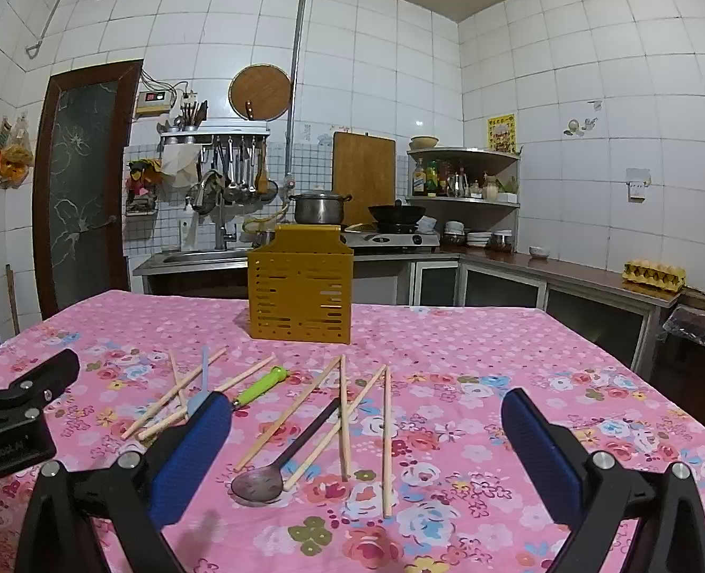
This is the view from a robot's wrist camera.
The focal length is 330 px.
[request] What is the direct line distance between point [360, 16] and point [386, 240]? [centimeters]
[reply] 167
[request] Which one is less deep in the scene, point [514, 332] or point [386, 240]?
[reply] point [514, 332]
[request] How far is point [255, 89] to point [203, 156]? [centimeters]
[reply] 49
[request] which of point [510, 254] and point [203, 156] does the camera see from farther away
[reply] point [510, 254]
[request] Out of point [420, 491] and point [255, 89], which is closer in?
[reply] point [420, 491]
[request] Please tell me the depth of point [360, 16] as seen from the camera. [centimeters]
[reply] 169
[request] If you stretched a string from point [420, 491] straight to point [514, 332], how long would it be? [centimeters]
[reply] 40
